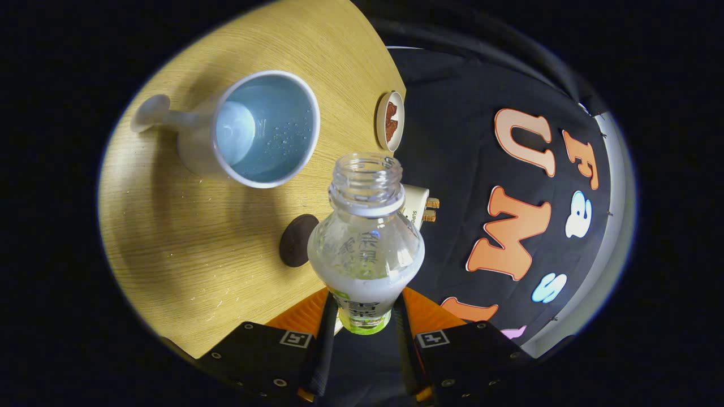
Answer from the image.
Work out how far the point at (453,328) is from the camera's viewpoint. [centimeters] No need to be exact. The point at (453,328) has a depth from the camera of 7 centimetres.
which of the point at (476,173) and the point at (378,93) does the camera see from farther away Of the point at (476,173) and the point at (378,93), the more remote from the camera is the point at (476,173).
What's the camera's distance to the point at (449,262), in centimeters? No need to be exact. The z-distance from the camera to the point at (449,262) is 62 centimetres.
